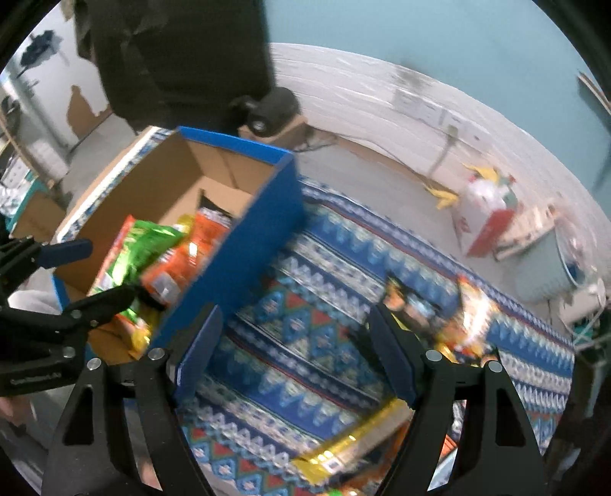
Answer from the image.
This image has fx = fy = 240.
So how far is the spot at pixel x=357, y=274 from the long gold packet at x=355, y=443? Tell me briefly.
Around 201 millimetres, point to point.

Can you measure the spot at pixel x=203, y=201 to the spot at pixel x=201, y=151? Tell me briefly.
roughly 123 millimetres

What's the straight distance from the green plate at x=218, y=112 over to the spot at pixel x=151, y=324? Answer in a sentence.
There isn't a green plate in this view.

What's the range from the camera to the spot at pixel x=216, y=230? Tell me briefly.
Approximately 241 millimetres.

